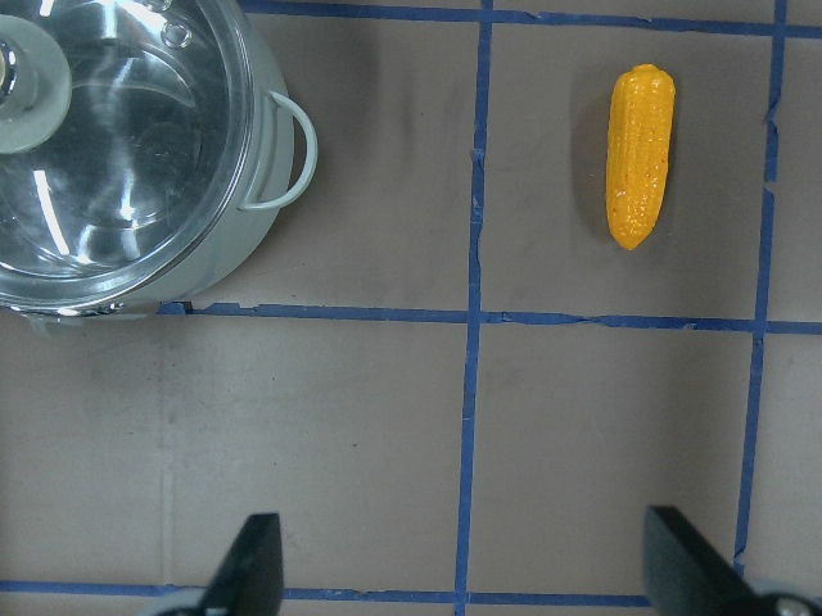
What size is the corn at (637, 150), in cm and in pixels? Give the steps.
True span: about 13.8 cm
Edge pixels: (628, 249), (646, 64)
Span in pixels = sqrt((646 - 628)^2 + (249 - 64)^2) = 186 px
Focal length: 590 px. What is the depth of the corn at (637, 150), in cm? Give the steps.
Depth = focal length * true span / span in pixels = 590 * 13.8 / 186 = 43.8 cm
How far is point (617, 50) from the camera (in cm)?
47.1
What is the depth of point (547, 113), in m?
0.474
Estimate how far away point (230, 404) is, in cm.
48.5
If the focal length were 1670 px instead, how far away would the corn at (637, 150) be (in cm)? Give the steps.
Depth = focal length * true span / span in pixels = 1670 * 13.8 / 186 = 123.9 cm
